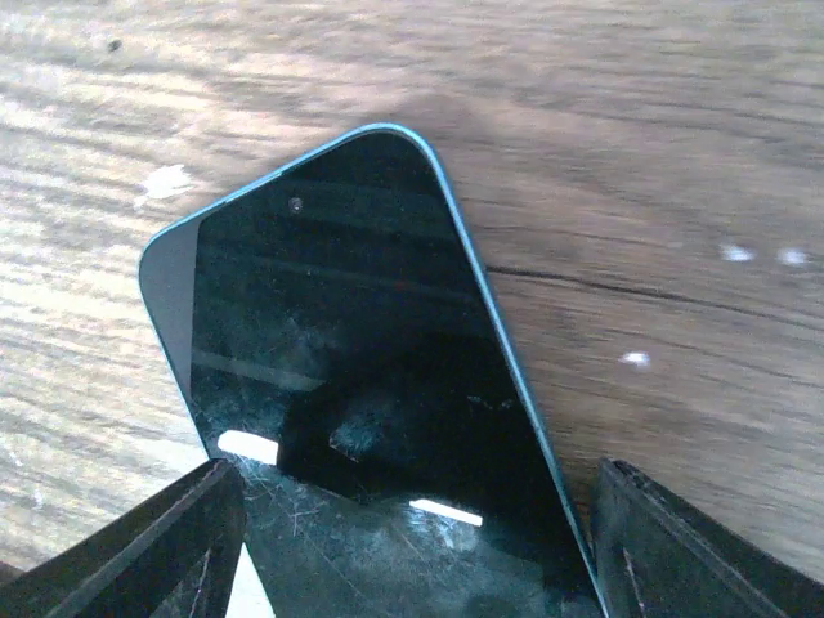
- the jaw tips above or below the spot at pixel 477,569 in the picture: above
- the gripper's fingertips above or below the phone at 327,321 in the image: below
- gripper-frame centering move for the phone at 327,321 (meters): left by 0.018 and up by 0.027
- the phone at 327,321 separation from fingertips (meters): 0.037
